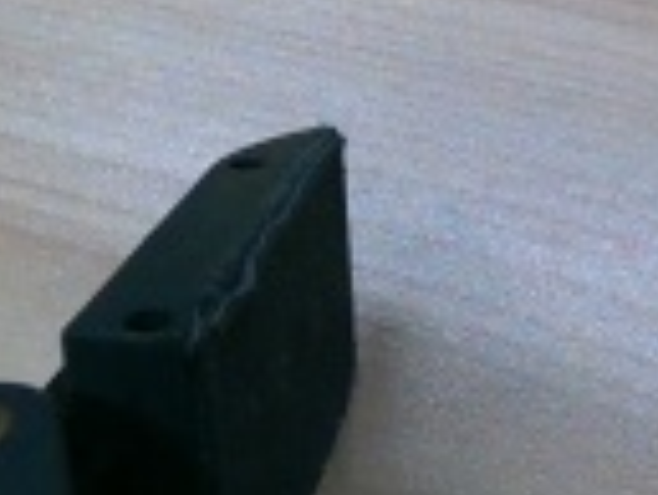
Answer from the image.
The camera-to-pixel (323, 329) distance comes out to 3.4 inches.
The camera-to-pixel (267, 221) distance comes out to 3.1 inches.
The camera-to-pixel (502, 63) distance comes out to 4.8 inches.
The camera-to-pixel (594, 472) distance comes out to 3.9 inches.
